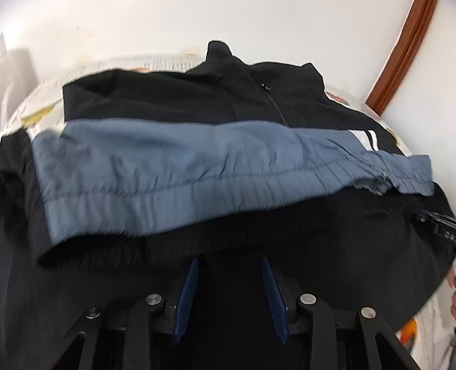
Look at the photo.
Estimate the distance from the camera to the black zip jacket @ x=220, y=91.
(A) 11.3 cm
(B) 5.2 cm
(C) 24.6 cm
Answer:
C
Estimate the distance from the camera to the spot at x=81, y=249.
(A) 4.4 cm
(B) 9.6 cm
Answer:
B
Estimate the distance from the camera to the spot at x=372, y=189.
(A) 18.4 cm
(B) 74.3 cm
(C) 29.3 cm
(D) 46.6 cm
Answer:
A
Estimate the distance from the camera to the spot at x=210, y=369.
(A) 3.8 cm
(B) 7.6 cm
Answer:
B
